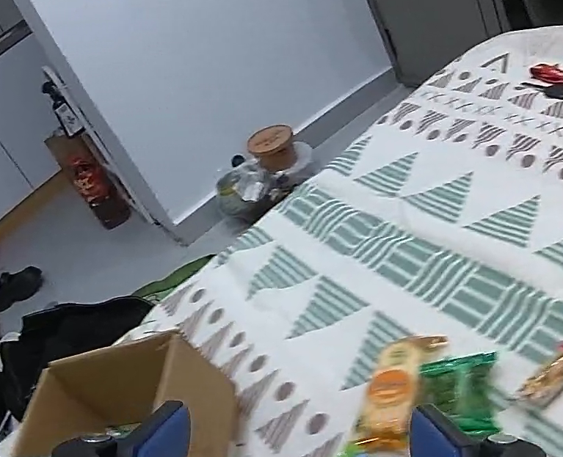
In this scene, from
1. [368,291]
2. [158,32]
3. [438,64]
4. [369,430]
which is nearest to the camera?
[369,430]

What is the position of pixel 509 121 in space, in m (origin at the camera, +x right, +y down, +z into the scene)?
(0.247, -0.121, 0.557)

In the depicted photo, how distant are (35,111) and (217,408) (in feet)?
7.69

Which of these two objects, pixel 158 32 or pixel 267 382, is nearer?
pixel 267 382

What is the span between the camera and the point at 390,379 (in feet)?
1.17

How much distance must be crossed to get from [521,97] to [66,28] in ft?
3.64

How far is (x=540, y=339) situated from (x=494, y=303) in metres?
0.06

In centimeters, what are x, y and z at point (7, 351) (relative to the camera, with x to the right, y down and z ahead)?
(-65.2, 27.9, 116.1)

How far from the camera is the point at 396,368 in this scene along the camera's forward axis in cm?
36.4

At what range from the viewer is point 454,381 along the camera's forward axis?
32.7 centimetres

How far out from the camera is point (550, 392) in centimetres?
30.0

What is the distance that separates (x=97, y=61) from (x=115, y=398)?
109.6 cm

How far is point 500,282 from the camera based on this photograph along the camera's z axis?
1.323ft

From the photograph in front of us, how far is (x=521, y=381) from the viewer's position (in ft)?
1.07

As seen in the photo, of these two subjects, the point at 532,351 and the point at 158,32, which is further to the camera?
the point at 158,32

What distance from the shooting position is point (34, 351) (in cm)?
110.0

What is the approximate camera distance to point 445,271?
1.453ft

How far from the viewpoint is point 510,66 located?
644mm

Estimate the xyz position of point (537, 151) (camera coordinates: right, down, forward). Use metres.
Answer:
(0.253, -0.081, 0.501)

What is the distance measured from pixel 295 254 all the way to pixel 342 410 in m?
0.21

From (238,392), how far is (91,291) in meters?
1.32

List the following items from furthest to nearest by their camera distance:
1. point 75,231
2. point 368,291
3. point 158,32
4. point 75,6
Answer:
1. point 75,231
2. point 158,32
3. point 75,6
4. point 368,291

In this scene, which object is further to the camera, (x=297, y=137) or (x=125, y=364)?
(x=297, y=137)
